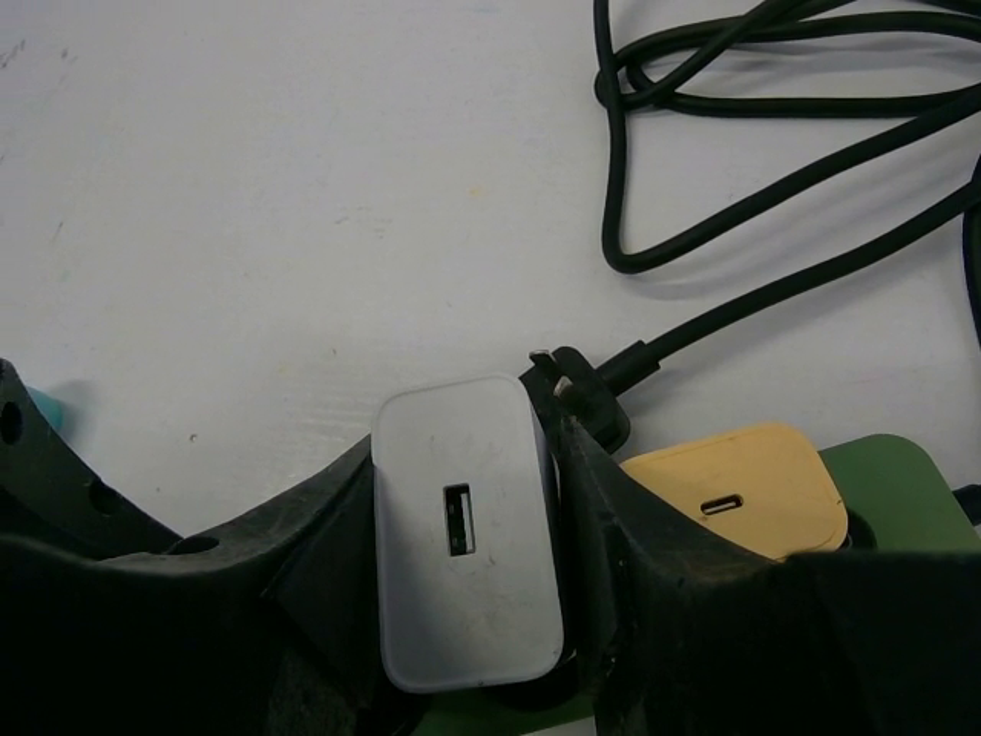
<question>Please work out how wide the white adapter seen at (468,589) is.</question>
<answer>~3.1 centimetres</answer>
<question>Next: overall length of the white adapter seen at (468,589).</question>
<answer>~5.5 centimetres</answer>
